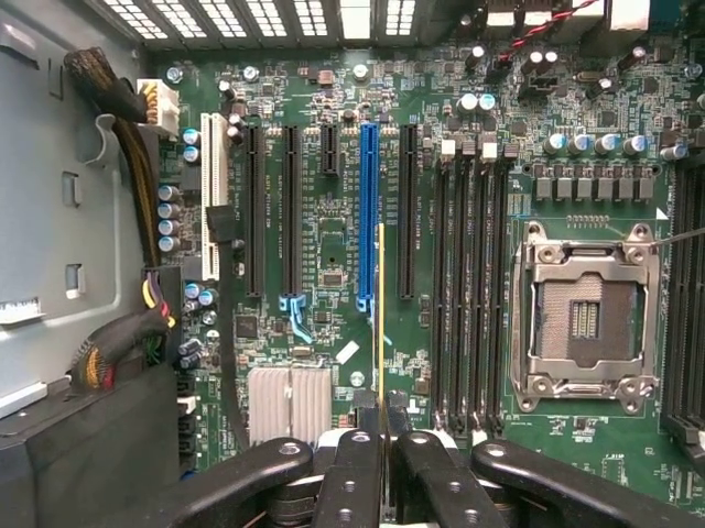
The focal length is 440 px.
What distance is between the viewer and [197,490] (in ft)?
0.276

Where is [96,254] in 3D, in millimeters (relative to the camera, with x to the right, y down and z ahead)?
(-118, -7, 199)

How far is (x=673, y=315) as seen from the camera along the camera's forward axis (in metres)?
0.228

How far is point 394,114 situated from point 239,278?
123mm

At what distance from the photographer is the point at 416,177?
0.228 meters

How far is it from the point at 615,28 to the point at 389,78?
0.106 meters

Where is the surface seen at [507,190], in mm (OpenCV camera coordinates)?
(82, -41, 226)

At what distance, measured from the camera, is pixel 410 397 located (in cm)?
24.0

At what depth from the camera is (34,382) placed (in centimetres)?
16.1

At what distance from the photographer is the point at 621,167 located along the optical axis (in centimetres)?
22.7

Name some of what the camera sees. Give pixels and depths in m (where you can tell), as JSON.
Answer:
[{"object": "empty processor socket", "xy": [581, 319], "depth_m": 0.233}, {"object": "motherboard", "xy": [332, 235], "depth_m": 0.237}, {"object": "ram", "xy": [380, 319]}]

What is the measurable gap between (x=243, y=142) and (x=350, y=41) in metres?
0.077

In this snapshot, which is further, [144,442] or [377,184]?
[377,184]

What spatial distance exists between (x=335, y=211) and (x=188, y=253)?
3.34 inches

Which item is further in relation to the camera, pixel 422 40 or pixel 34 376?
pixel 422 40

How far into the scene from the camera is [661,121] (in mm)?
225

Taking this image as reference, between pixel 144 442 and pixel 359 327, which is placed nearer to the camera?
pixel 144 442

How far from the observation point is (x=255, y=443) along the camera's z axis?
0.781ft
